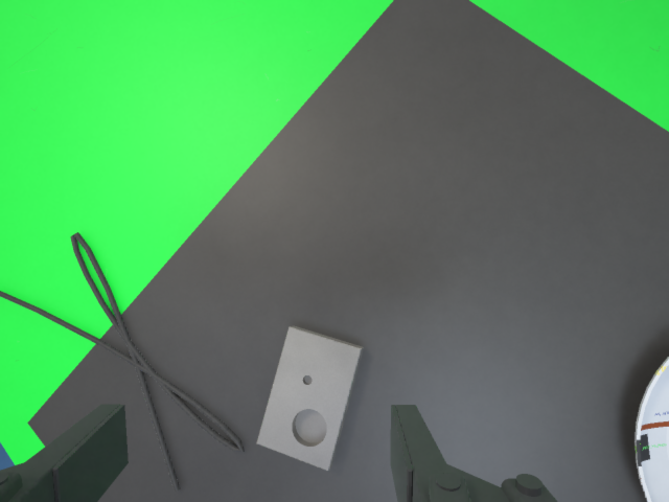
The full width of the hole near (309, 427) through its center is 2 centimeters.
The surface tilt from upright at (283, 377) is 90 degrees.
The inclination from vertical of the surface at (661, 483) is 63 degrees.
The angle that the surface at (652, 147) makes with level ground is 0 degrees.
